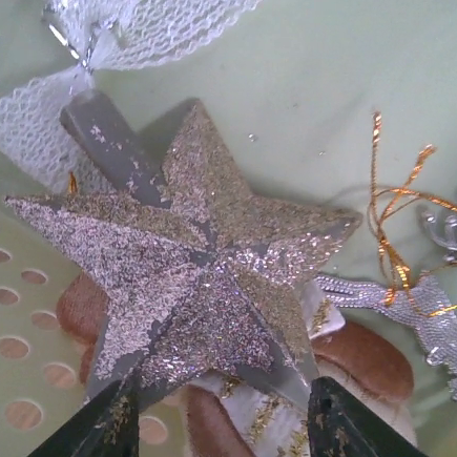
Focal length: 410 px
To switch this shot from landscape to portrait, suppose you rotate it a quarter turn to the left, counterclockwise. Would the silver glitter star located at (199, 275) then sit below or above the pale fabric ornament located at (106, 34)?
above
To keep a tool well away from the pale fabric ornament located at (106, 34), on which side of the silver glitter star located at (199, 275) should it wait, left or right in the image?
right
